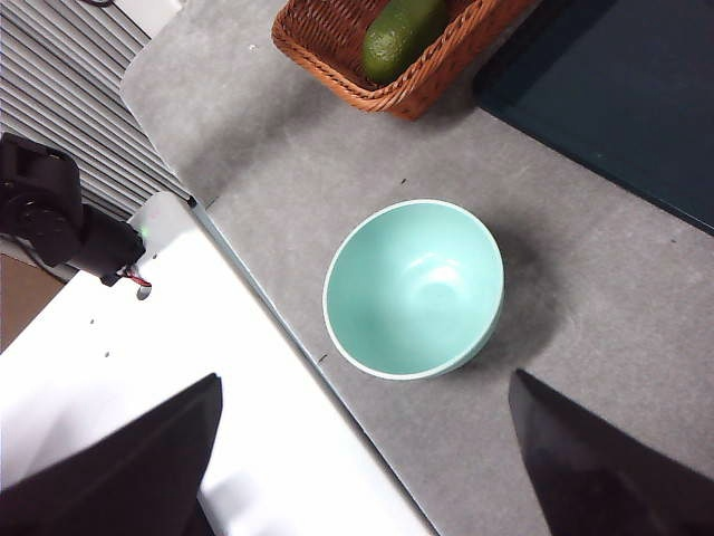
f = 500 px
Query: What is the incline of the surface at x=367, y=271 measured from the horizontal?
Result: 69°
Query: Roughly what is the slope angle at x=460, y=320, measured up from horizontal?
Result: 8°
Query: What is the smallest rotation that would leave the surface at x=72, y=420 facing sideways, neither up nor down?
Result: 90°
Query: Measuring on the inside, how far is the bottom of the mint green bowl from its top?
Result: 2 inches
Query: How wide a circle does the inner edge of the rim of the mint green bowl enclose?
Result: 4 inches
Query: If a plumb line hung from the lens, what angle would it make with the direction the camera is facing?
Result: 36°
